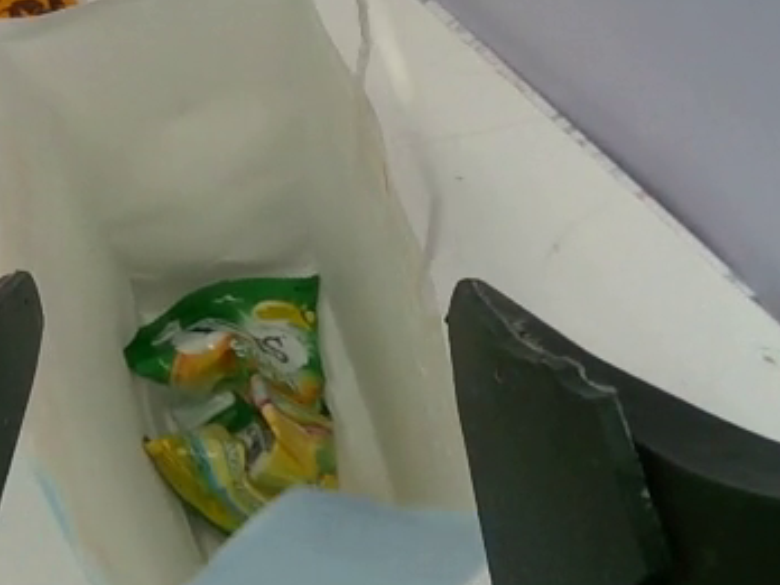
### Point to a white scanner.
Not in the image

